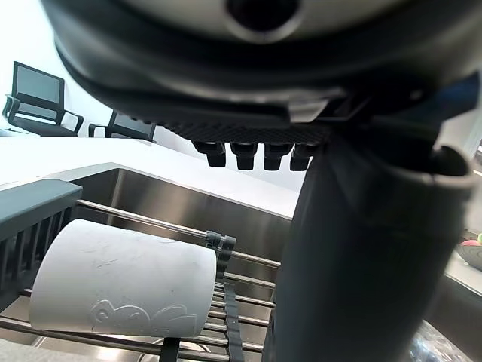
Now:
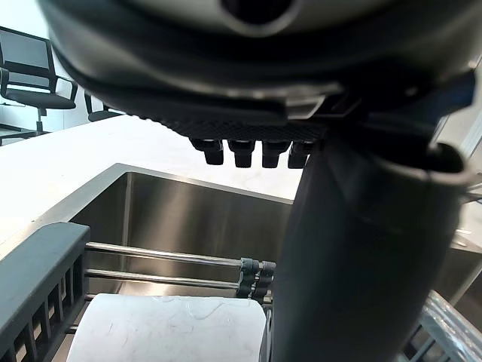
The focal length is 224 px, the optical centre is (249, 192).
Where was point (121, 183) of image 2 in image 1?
[111, 175]
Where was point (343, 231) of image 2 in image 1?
on the gripper
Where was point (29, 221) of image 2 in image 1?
[32, 178]
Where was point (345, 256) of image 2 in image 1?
on the gripper
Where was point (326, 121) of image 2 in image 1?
on the gripper
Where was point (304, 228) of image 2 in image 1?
on the gripper
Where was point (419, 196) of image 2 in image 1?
on the gripper
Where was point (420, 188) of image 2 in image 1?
on the gripper
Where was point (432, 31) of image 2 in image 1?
on the gripper
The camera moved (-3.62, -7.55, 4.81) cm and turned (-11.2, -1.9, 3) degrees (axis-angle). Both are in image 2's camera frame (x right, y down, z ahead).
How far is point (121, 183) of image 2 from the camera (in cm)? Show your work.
In image 1: (111, 175)
Lens distortion: small
With the camera's turn undone = (111, 175) rotated by (11.2, 1.9, -3) degrees = (115, 138)
Shift in y = 138 − 183 = -45 px
Pixels from centre = 138 − 192 = -54 px
Depth = (focal length × move down − pixels from centre × move ahead) / shift = (224 × (-7.55) − (-54) × 4.81) / (-45) = (-1691.2 − (-259.74)) / (-45) = -1431.46 / (-45) = 31.8 cm
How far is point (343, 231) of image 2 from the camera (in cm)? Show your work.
In image 1: it moves with the camera, so can't triangulate
Depth by eye ≈ 5.2 cm
